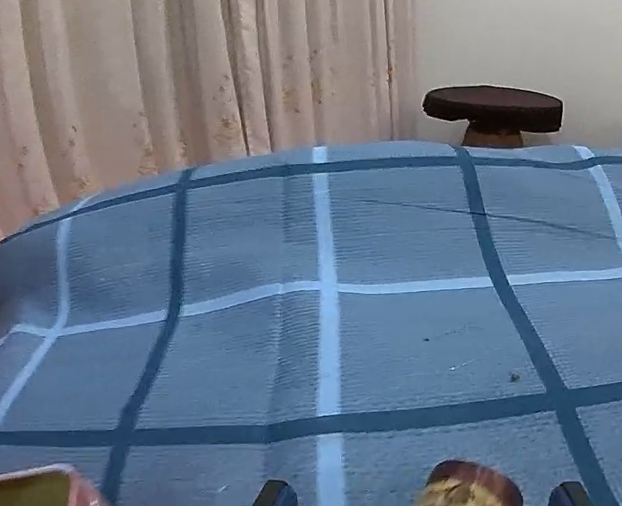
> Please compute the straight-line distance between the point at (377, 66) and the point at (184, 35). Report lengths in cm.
112.6 centimeters.
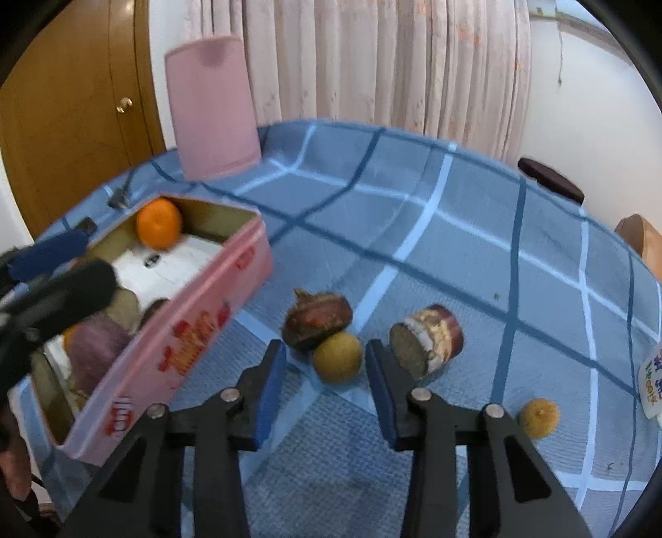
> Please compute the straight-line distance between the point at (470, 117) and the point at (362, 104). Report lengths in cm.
90.6 centimeters.
